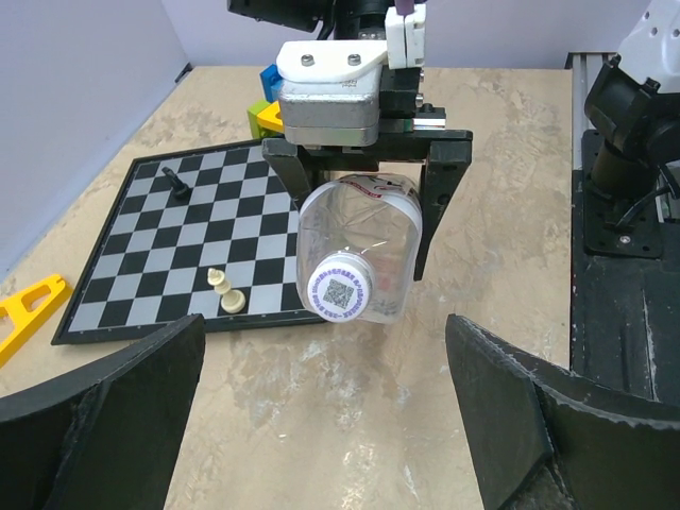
Query: Q: distance between pixel (337, 18) and the white cap at (340, 290)? (Unit: centimeters) Just the number.
Result: 17.2
Query: Tell me how far into the scene the white cap at (340, 290) sits, measured from the camera. (Unit: centimeters) Just the number.
Result: 19.0
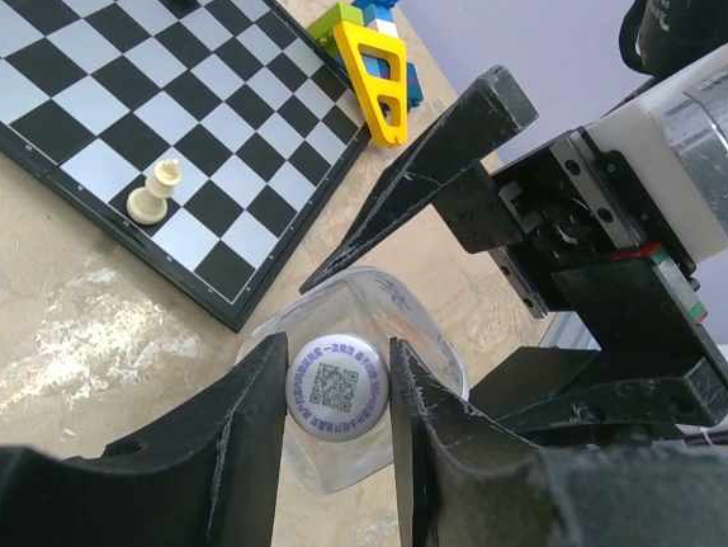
Query: Q: distance between pixel (67, 141) and the white pawn at (155, 191)? (Unit: centimeters) Just the number.
Result: 7.5
Query: Tell me how far into the scene pixel (452, 196) sits, measured from the camera. (Unit: centimeters) Just the number.
Result: 22.5
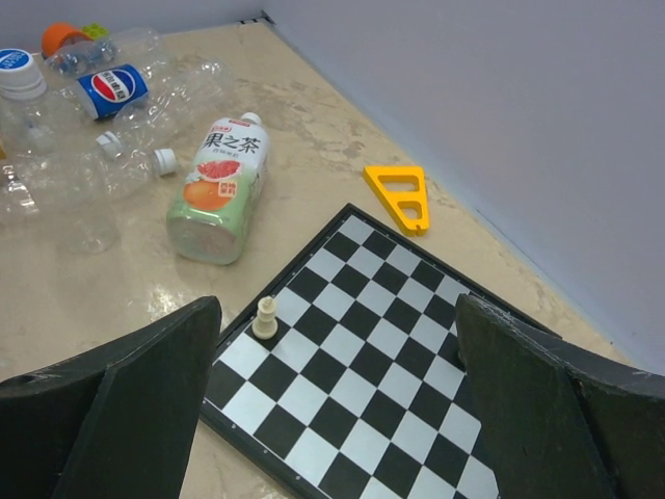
Query: Q: distance between the yellow triangle block at (400, 195) and pixel (353, 129)? (Unit: centimeters) Just the number.
Result: 16.9
Query: Tell me how far into the scene the yellow triangle block at (400, 195) sits, measured from the camera. (Unit: centimeters) Just the number.
Result: 58.8
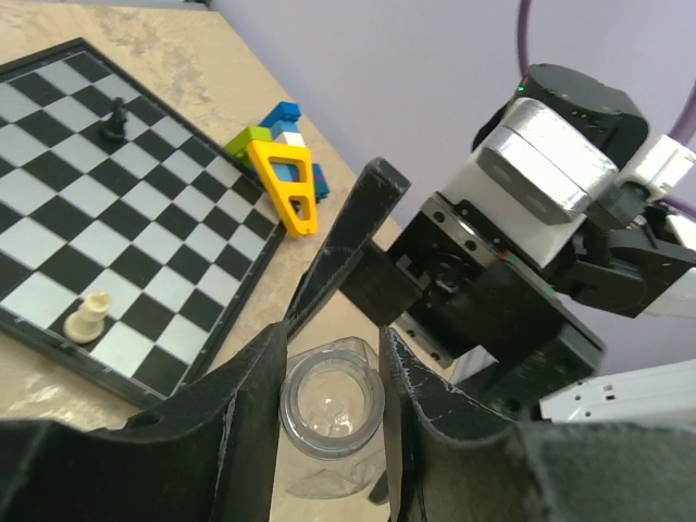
Query: Q: distance between the round pale cap at (331, 408) and pixel (30, 214)? (Unit: centimeters) Just the number.
Result: 35.7
Query: Tell me how far into the scene pixel (560, 315) sits, measured from the camera. (Unit: centimeters) Just the number.
Result: 18.5
